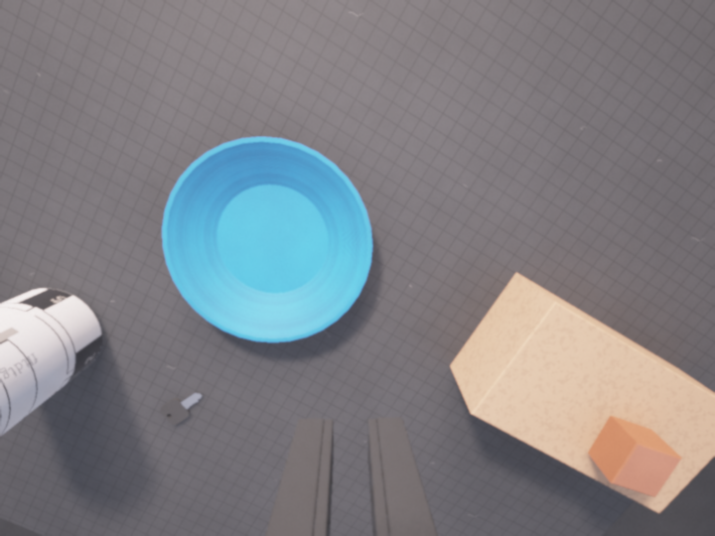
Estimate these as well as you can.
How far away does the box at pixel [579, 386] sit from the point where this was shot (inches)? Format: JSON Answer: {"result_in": 11.1}
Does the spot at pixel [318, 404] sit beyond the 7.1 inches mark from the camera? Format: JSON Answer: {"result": true}
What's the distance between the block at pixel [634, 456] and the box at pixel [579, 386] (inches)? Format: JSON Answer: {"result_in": 1.9}
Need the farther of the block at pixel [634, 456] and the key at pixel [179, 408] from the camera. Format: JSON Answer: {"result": "key"}
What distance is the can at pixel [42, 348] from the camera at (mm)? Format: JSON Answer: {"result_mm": 279}
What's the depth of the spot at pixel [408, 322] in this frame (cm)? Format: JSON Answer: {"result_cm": 34.3}
